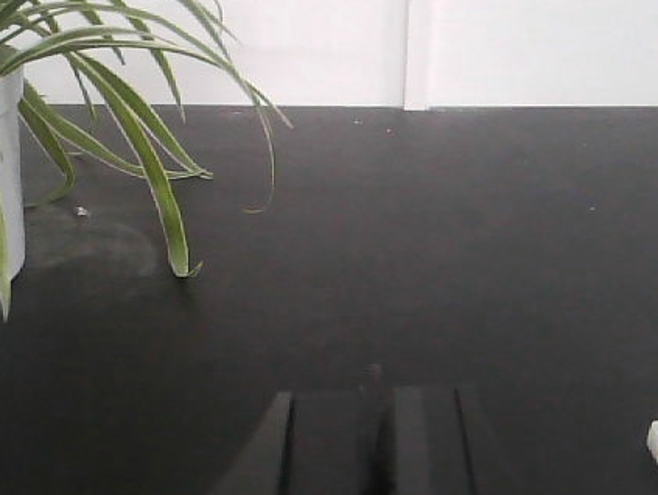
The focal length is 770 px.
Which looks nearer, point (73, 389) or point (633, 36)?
point (73, 389)

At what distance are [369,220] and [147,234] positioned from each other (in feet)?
0.53

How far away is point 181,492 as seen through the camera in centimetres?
33.1

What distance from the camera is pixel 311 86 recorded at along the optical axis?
2.727ft

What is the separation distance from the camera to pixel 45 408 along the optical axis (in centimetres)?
38.2

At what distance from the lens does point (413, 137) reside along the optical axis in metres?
0.74

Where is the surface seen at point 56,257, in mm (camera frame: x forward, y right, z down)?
(519, -179, 7)

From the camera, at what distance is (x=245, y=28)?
803 millimetres

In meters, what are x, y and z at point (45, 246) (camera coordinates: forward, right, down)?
(0.533, -0.191, 0.000)

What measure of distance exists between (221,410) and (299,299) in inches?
4.32

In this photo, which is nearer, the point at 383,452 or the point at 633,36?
the point at 383,452

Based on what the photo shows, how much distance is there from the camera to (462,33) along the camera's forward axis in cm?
80.7

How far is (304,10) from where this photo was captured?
31.28 inches

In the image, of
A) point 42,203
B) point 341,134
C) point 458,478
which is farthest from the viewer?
point 341,134

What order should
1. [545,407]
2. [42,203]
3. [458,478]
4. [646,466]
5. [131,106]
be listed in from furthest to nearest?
[42,203] > [131,106] > [545,407] > [646,466] > [458,478]

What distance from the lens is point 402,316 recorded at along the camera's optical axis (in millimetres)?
455

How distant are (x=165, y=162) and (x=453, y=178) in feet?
0.81

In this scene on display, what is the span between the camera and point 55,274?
499mm

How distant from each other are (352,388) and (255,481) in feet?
1.00

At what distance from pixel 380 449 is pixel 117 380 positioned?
12.80 inches

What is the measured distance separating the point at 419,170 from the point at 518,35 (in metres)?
0.24

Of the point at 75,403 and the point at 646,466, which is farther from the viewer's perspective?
the point at 75,403

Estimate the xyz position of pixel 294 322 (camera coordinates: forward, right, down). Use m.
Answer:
(0.449, -0.020, 0.044)
